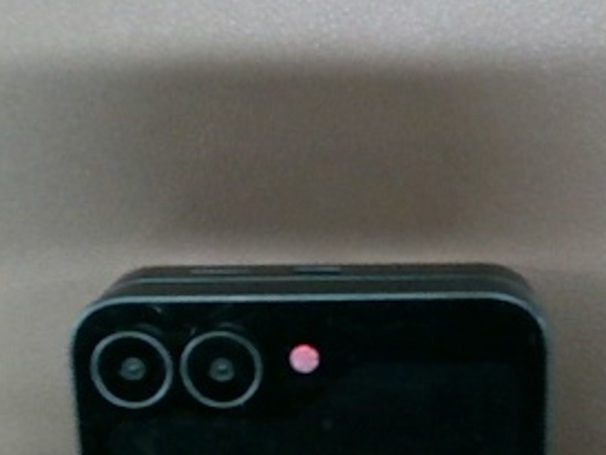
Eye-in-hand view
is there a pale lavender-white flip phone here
no
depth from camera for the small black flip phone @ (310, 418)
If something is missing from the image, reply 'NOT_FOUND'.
around 126 mm
